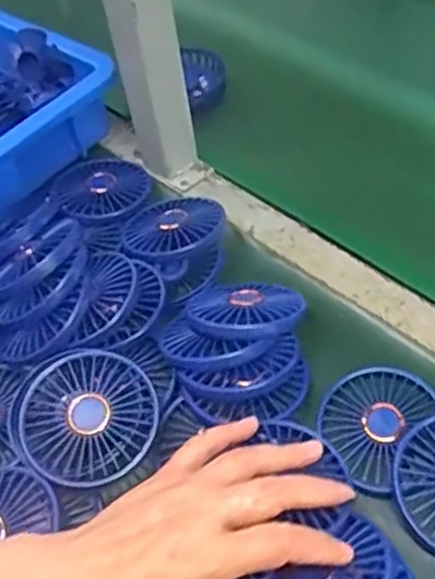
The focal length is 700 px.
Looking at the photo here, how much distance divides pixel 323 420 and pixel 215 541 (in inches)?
5.48

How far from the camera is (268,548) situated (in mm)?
378

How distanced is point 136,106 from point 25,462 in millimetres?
321

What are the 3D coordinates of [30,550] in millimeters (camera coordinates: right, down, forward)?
(-97, 136, 394)

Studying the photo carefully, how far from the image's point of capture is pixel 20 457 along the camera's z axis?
488 mm

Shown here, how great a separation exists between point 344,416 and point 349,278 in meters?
0.12

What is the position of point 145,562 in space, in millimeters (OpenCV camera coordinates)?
(-35, 137, 374)

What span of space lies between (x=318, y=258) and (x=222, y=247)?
0.08m

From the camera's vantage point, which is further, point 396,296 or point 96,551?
point 396,296

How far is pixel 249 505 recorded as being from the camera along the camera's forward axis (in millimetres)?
391

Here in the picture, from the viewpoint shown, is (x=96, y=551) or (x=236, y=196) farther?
(x=236, y=196)

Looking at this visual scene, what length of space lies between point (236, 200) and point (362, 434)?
0.25 metres

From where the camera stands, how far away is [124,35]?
54.8 centimetres

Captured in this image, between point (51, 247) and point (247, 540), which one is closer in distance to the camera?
point (247, 540)

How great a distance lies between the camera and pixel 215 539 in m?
0.38

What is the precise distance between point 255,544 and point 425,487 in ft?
0.41

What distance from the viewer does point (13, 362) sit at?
535mm

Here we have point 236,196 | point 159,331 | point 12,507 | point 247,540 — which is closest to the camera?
point 247,540

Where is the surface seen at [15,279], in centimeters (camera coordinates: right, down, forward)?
(-14.8, -0.9, 53.3)

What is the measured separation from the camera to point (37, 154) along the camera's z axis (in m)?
0.63

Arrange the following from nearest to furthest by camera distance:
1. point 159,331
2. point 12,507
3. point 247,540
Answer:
point 247,540 < point 12,507 < point 159,331

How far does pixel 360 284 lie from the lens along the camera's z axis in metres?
0.55

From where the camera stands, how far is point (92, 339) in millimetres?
521
